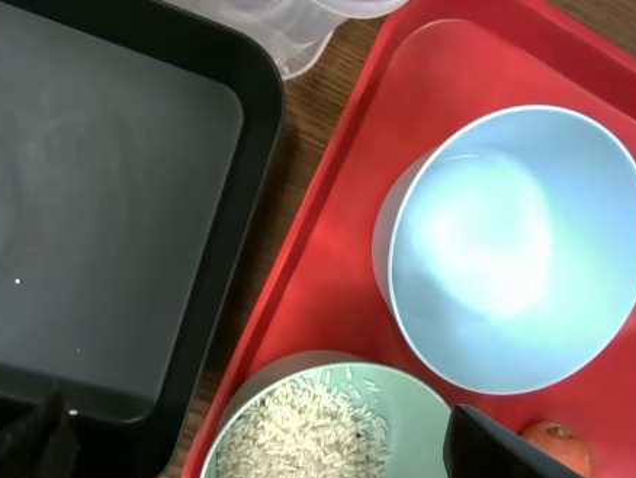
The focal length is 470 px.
the carrot lateral offset relative to the gripper: 6.2 inches to the right
fingertip move to the black tray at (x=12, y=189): 4.2 inches to the left, 0.4 inches up and 5.0 inches forward
claw tip to the pale blue bowl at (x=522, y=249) distance: 8.0 inches
